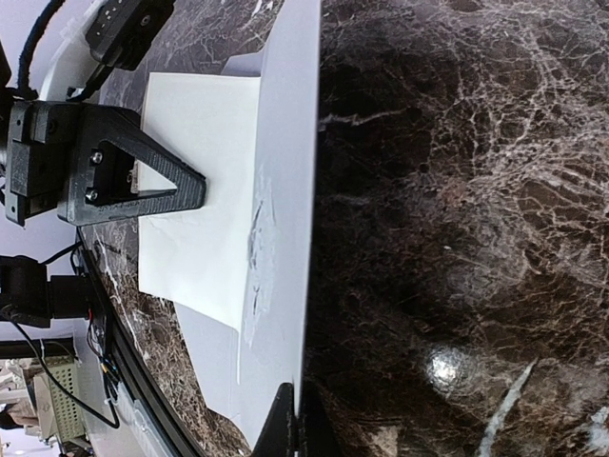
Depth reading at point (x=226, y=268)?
It's roughly 16.7 cm from the lens.
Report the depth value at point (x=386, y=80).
The camera is 11.4 cm from point (x=386, y=80).
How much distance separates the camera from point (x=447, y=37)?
Point (x=447, y=37) sits about 9.6 cm away.
